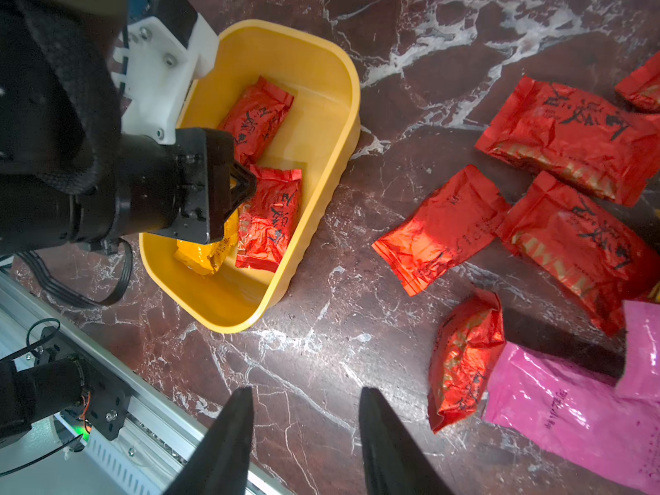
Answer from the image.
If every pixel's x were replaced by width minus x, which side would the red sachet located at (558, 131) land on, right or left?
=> left
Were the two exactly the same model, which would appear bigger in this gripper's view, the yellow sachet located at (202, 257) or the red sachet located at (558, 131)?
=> the red sachet
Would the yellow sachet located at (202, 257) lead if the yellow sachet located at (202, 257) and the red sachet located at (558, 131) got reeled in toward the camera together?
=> no
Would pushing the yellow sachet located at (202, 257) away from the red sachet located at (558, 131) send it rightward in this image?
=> no
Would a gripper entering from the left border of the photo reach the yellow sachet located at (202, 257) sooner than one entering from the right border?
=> yes
